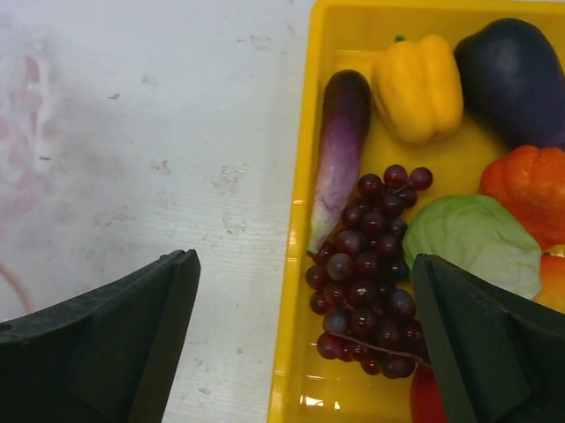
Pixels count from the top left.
1. Which gripper side, left or right, should face away from the yellow pepper at x=417, y=88 for a sideways push, as the camera sees it?
A. left
B. right
A
2. The yellow pepper at x=417, y=88 never gets reached by a sideways scan starting at the image centre if the scan goes which way, left or right?
A. right
B. left
B
